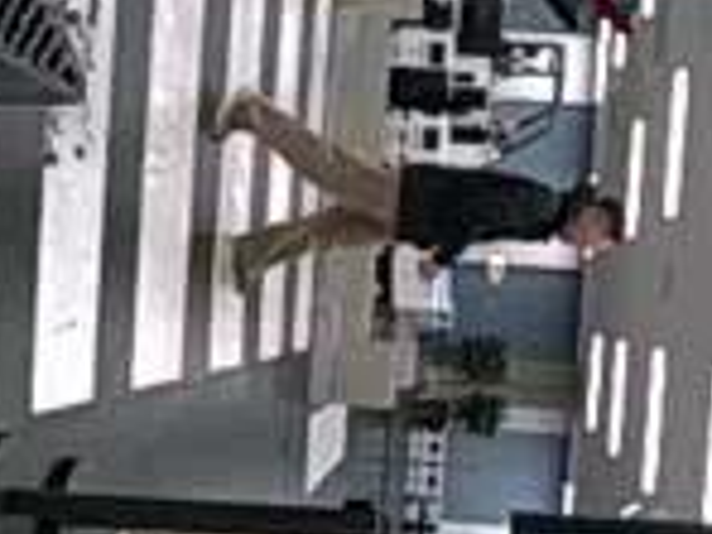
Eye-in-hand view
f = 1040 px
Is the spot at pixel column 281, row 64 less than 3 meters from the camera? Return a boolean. false
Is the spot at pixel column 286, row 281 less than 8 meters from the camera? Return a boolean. true
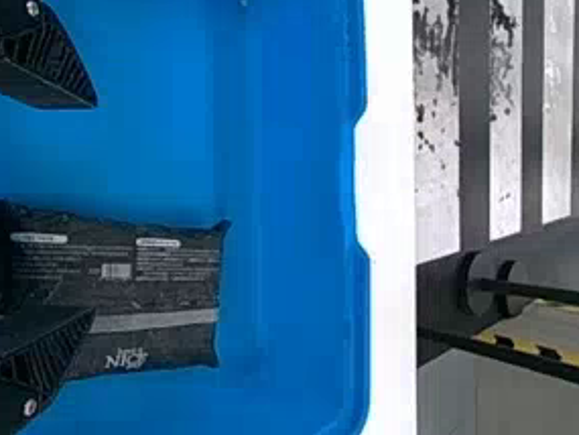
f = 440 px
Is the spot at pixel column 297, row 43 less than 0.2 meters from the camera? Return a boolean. false
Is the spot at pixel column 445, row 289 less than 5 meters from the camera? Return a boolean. true
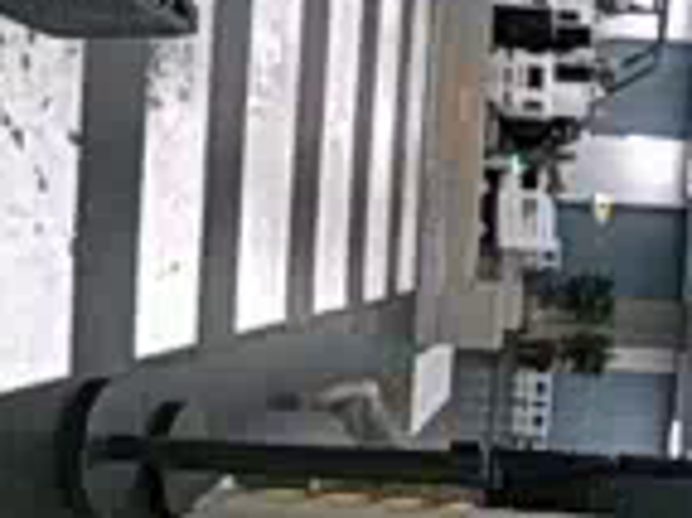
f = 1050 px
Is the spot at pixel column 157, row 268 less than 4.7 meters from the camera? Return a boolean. true
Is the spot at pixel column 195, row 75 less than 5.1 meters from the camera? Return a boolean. true
